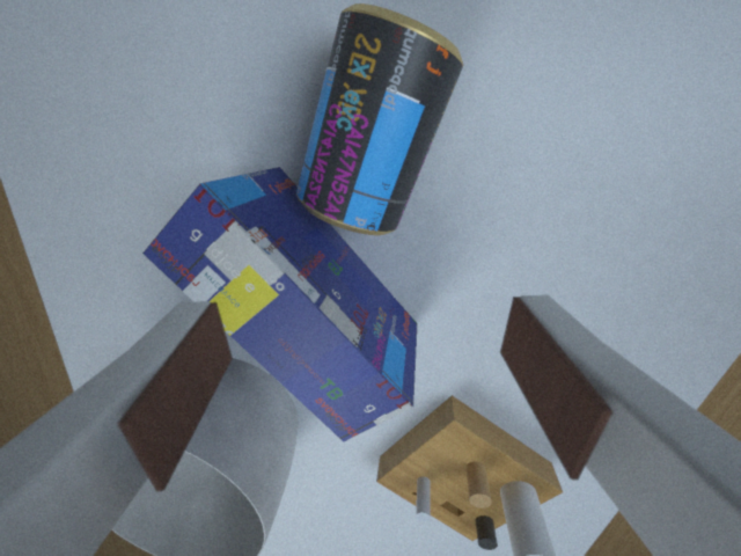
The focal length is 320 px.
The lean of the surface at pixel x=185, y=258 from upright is 90°.
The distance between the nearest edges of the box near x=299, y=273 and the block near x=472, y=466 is 9 cm.
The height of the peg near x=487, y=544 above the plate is 2 cm.
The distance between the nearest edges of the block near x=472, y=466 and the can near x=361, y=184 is 19 cm.
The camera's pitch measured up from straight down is 25°.
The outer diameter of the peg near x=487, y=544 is 2 cm.
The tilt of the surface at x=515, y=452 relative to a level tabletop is 89°.
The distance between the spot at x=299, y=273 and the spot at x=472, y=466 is 26 cm.
